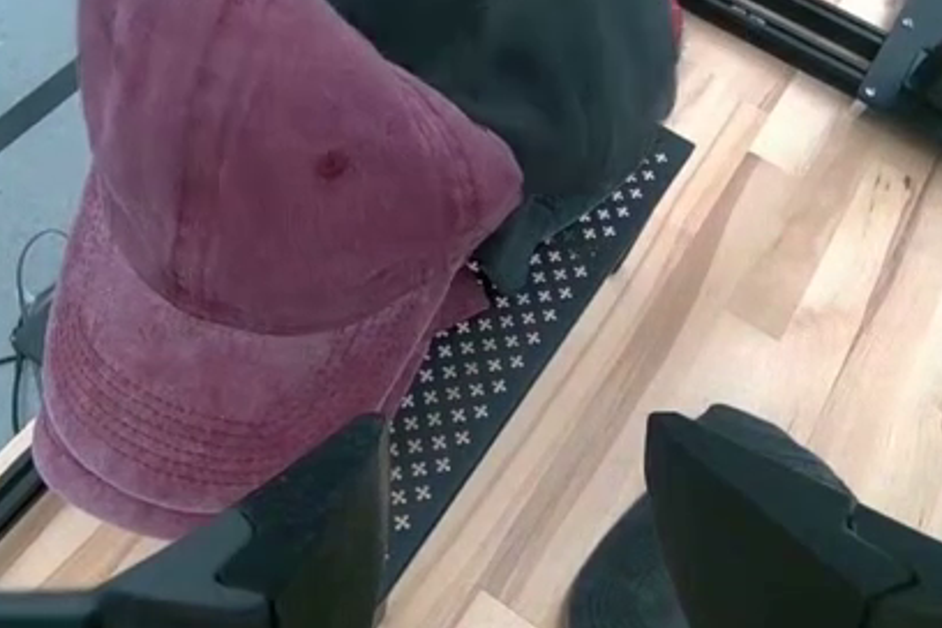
Operator: For the fingertips to meet the maroon hat at (298,195), what sideways, vertical and forward/back shift is required, in centimeters? Answer in JSON. Positive means left and up and forward.
Robot: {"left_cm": 5.4, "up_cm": 1.8, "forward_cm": 10.9}
Operator: Would the tool's pointing direction hit within 5 centimetres of the brim at (190,402)? Answer in JSON.
Robot: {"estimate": false}
Operator: Say the depth of the brim at (190,402). Give it in centimeters. Answer in JSON.
Robot: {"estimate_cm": 26.1}
